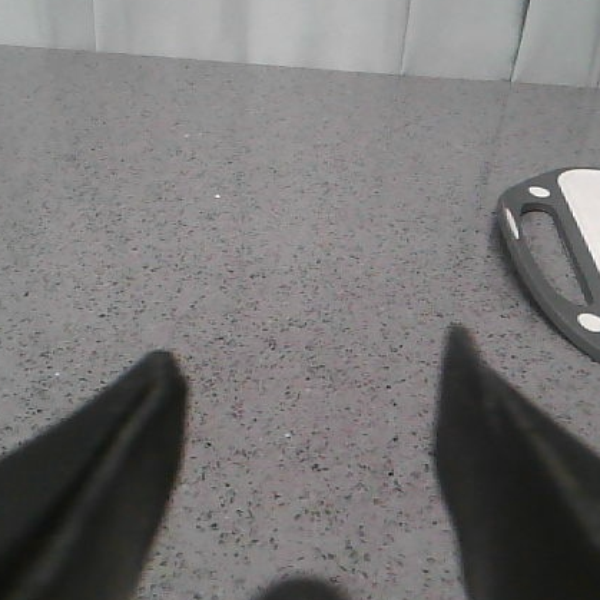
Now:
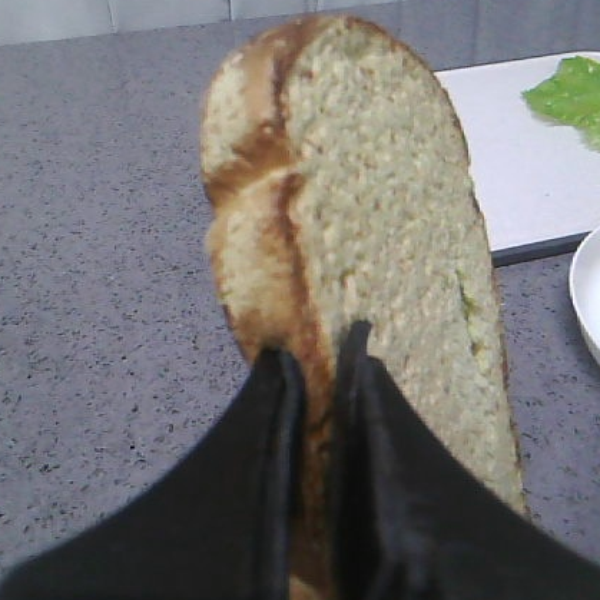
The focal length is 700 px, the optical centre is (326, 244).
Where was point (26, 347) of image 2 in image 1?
[306, 351]
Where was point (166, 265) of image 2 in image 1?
[432, 310]
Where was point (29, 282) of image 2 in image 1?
[312, 293]
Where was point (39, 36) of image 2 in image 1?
[336, 65]
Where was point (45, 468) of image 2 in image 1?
[315, 467]
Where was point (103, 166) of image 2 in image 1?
[382, 201]
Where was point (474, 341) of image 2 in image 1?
out of view
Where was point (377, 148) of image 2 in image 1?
out of view
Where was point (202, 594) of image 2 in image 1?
on the gripper
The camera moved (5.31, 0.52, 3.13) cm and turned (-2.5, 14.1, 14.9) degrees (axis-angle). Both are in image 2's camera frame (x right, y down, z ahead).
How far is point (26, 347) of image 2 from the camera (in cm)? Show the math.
In image 1: (306, 351)
Lens distortion: small
With the camera's turn undone = (306, 351) rotated by (2.5, -14.1, -14.9) degrees = (157, 348)
Disparity in x = 157 - 26 = 131 px
Pixels from centre = 157 - 326 = -169 px
Depth = (focal length * move right - pixels from centre * move ahead) / disparity = (700 * 5.31 - (-169) * 3.13) / 131 = (3717 - (-528.97)) / 131 = 4245.97 / 131 = 32.4 cm
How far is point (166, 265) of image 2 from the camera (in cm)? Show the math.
In image 1: (432, 310)
Lens distortion: small
With the camera's turn undone = (432, 310) rotated by (2.5, -14.1, -14.9) degrees = (270, 272)
Disparity in x = 270 - 166 = 104 px
Pixels from centre = 270 - 326 = -56 px
Depth = (focal length * move right - pixels from centre * move ahead) / disparity = (700 * 5.31 - (-56) * 3.13) / 104 = (3717 - (-175.28)) / 104 = 3892.28 / 104 = 37.4 cm
